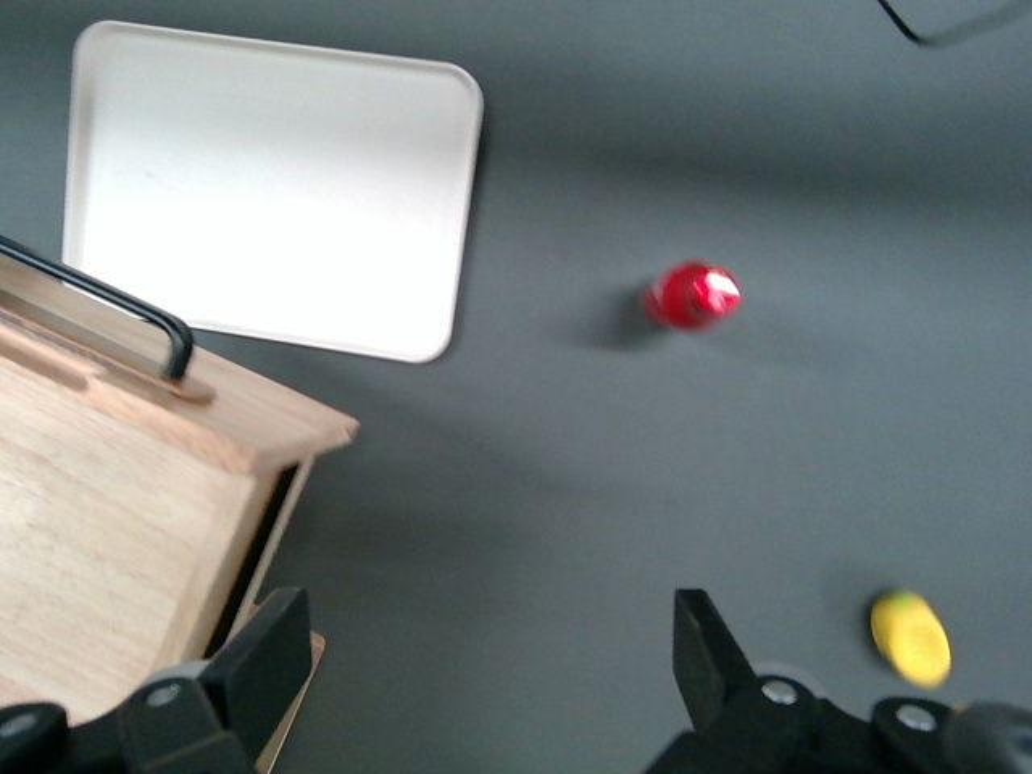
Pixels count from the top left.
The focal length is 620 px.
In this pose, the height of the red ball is 19.3 centimetres.
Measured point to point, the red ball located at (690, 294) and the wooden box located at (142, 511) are 38.5 centimetres apart.
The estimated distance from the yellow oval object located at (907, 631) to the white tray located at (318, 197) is 67.6 centimetres.
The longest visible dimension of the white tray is 38.8 centimetres.
